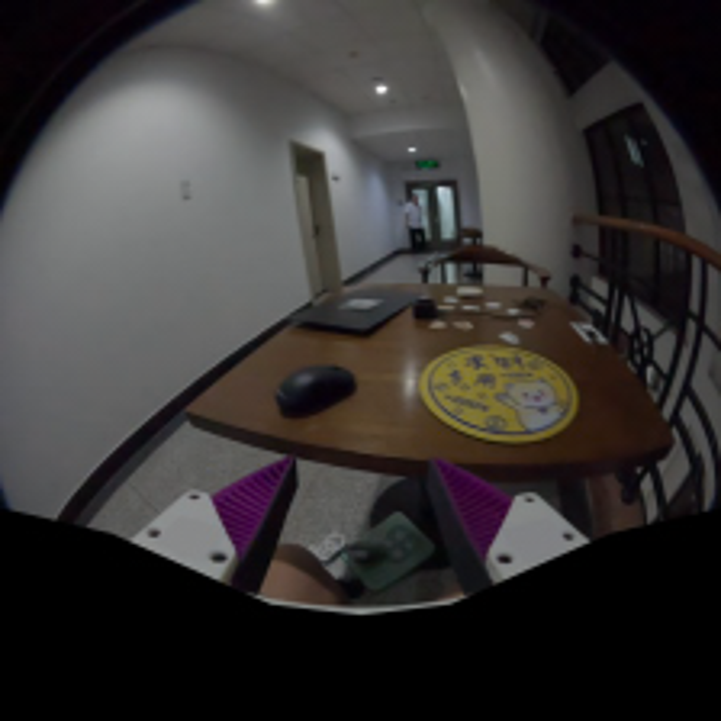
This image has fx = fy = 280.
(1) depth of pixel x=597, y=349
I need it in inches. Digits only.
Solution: 11.9
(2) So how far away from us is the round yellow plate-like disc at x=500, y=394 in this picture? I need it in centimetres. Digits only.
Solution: 25.5
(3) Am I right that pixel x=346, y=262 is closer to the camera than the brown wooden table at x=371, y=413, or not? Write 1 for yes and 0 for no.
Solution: 0
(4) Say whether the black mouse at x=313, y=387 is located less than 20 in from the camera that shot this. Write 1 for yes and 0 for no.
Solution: 1
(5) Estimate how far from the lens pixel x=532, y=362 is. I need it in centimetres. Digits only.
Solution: 29.8
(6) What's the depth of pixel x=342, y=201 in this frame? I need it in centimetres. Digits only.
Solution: 327.8
